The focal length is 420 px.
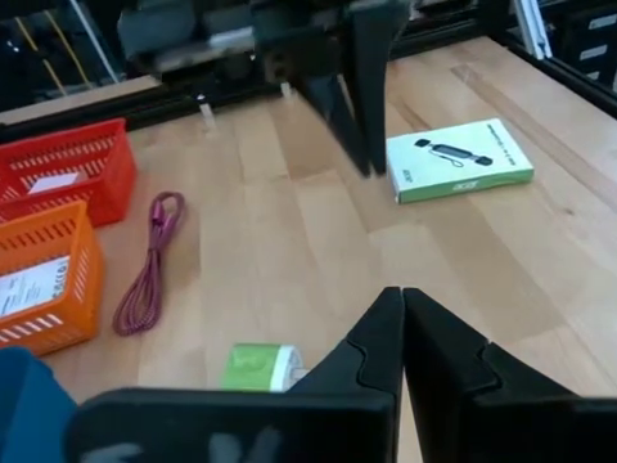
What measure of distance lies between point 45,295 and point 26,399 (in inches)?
5.68

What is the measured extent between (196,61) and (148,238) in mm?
239

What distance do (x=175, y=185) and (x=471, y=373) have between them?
1.417 ft

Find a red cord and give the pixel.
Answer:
(149, 263)

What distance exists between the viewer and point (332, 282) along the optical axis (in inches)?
12.49

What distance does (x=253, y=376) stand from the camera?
24.1 cm

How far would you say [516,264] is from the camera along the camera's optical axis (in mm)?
292

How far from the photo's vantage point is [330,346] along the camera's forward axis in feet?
0.916

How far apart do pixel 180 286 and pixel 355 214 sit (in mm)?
158

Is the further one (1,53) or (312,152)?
(1,53)

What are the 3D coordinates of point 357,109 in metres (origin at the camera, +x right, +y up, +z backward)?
(0.025, 0.061, -0.208)

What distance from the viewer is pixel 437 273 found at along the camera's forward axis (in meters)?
0.302

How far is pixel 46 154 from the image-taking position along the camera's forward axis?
1.568 ft

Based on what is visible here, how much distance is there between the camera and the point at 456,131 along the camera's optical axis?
1.297 feet

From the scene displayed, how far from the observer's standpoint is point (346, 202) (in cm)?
38.0

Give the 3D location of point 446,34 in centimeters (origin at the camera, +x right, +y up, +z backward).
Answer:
(19.6, 27.9, -56.9)

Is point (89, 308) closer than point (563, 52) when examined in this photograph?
Yes

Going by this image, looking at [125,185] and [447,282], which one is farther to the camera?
[125,185]
